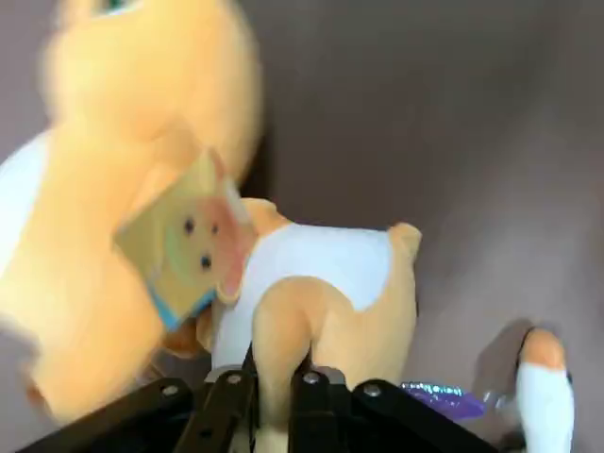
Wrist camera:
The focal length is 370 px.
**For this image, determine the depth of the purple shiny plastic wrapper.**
About 37.3 cm.

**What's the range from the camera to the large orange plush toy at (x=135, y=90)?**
About 15.5 cm.

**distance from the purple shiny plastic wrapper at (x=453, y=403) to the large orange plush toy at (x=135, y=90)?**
About 39.4 cm.

